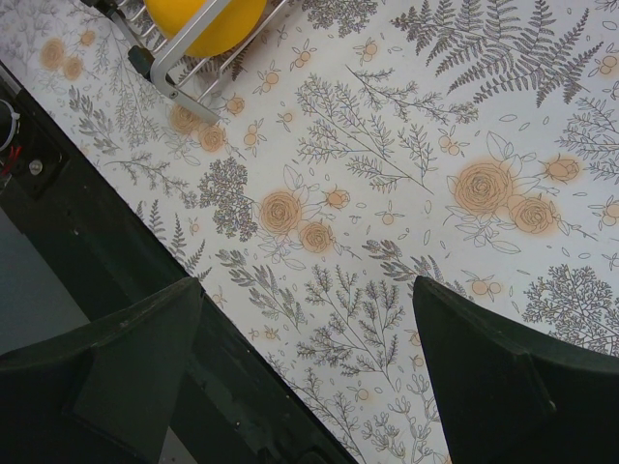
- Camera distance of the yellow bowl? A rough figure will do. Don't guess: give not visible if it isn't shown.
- Approx. 0.30 meters.
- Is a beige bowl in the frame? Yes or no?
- No.
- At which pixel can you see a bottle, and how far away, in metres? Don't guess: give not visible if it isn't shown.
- not visible
